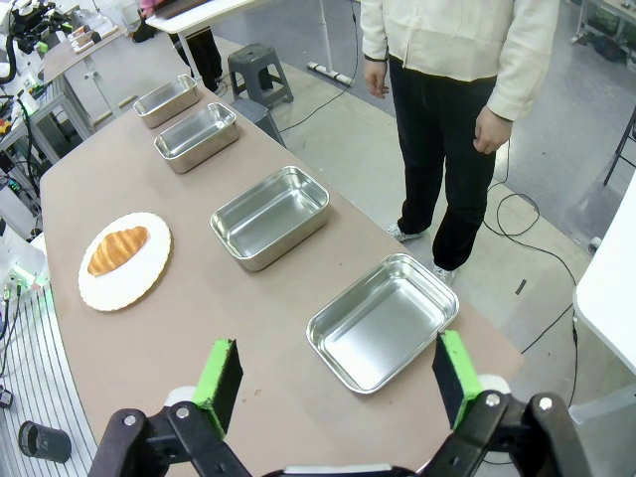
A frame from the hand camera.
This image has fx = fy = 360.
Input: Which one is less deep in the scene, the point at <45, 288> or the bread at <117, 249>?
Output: the bread at <117, 249>
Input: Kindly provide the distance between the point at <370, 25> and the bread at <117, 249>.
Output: approx. 0.832 m
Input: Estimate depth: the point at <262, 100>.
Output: approx. 2.257 m
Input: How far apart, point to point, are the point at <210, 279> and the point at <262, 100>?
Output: approx. 1.975 m
